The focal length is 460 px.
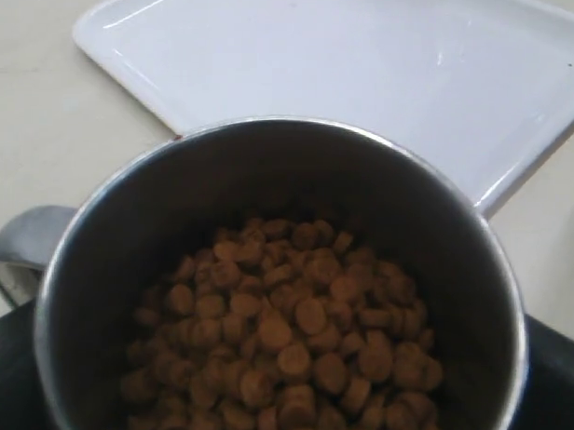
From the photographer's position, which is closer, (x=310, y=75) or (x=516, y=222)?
(x=516, y=222)

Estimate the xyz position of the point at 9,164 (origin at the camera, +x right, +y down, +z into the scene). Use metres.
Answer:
(-0.138, -0.025, 0.229)

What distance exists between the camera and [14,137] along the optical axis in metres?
0.24

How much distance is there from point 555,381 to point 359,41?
211 mm

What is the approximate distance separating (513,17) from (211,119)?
169 millimetres

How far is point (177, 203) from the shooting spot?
0.10m

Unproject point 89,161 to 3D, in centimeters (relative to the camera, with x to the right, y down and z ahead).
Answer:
(-9.6, -2.6, 22.4)

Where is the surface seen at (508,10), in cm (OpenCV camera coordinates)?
(11.9, -11.0, 24.5)

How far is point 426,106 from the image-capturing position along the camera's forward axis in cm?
21.4

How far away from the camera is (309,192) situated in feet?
0.35

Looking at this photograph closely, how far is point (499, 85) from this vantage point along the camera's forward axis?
0.707 ft

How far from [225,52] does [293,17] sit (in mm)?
46

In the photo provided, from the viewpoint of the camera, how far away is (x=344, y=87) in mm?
229

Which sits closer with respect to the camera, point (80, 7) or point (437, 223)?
point (437, 223)

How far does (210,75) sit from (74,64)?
9.0cm

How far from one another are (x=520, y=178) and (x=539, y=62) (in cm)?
7.5

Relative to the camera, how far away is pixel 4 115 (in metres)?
0.25

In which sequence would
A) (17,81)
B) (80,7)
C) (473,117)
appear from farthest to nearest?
(80,7)
(17,81)
(473,117)

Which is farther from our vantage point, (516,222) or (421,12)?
(421,12)

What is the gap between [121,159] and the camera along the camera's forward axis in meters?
0.22

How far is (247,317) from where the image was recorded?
8.7 cm

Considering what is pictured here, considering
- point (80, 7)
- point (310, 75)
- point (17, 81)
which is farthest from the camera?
point (80, 7)

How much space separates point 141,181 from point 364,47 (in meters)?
0.19
